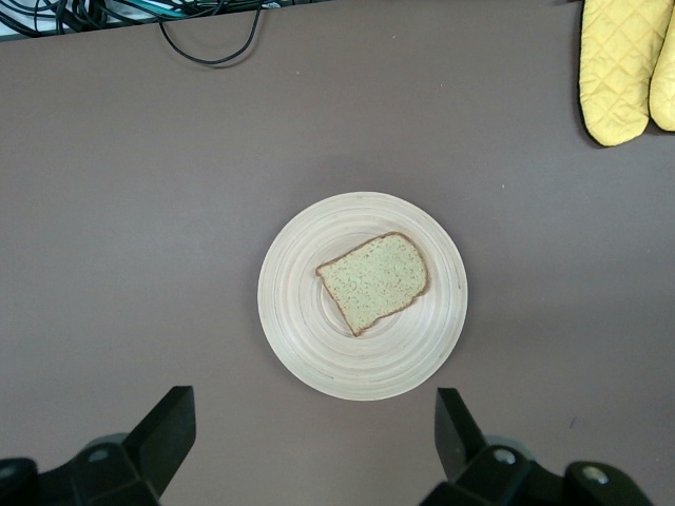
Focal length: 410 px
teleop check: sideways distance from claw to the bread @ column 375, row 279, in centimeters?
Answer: right by 6.0
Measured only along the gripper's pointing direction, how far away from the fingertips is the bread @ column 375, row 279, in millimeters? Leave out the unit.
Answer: 429
